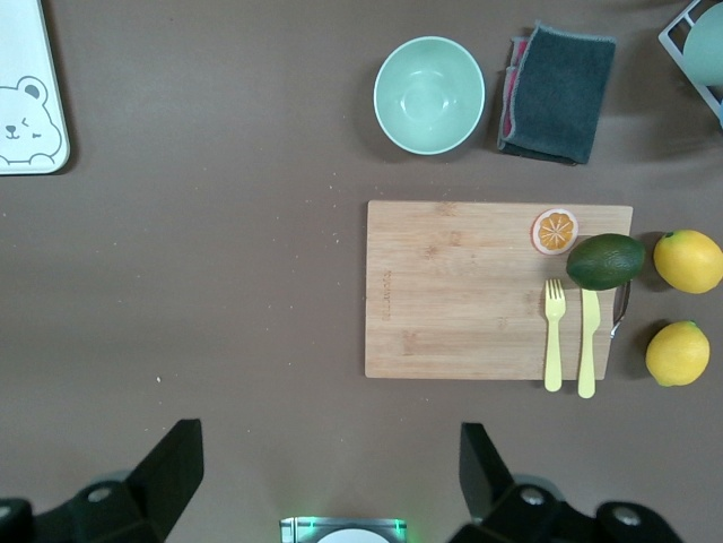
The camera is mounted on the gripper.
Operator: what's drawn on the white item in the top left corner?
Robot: a cartoon bear outline
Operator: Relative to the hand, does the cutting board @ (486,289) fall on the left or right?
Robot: To reach the cutting board @ (486,289), the hand has to go right.
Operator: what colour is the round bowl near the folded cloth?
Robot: the bowl is mint green.
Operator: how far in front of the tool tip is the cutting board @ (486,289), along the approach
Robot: The forward offset of the cutting board @ (486,289) from the gripper's fingertips along the gripper's pointing direction is 397 mm.
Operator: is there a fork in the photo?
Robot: yes, there is
